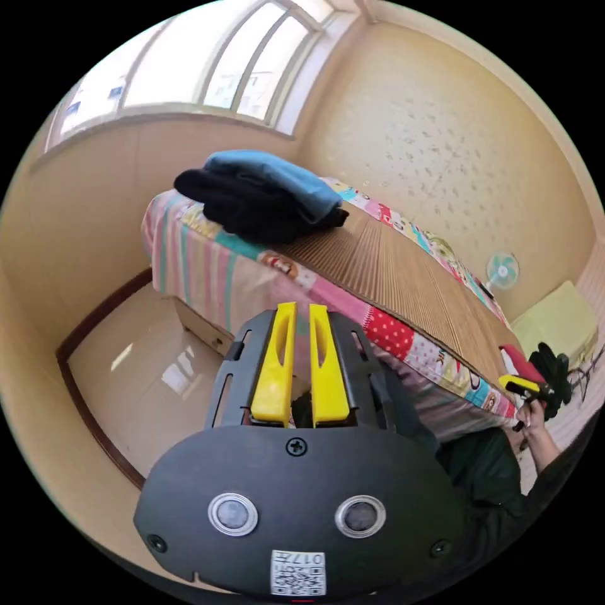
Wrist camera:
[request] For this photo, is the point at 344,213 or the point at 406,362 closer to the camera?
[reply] The point at 406,362
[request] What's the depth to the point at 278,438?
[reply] 4.8 cm
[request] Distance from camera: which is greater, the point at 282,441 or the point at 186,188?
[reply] The point at 186,188
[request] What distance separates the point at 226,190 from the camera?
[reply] 25.5 cm
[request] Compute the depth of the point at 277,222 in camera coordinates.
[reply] 29.3 cm
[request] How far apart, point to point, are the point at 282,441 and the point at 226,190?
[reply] 35.3 cm
